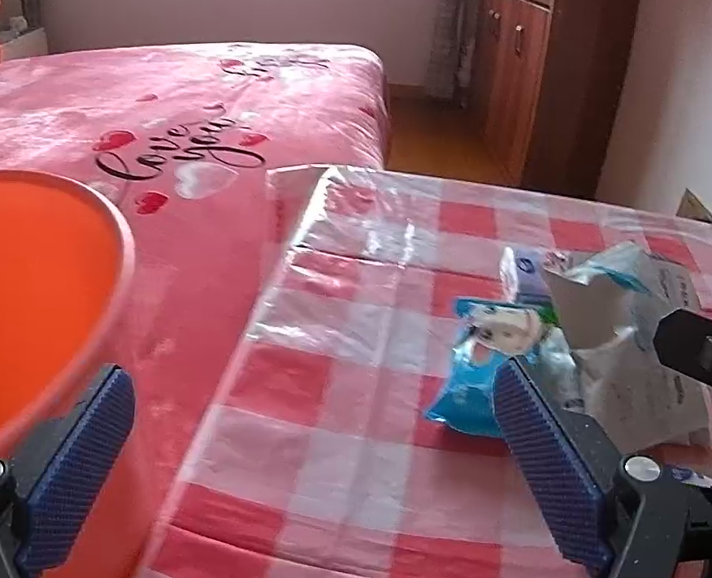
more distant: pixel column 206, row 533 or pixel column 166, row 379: Pixel column 166, row 379.
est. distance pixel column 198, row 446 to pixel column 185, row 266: 0.308 m.
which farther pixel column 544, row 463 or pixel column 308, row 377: Pixel column 308, row 377.
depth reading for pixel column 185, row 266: 0.531 m.
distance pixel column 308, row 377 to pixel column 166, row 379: 0.172 m.
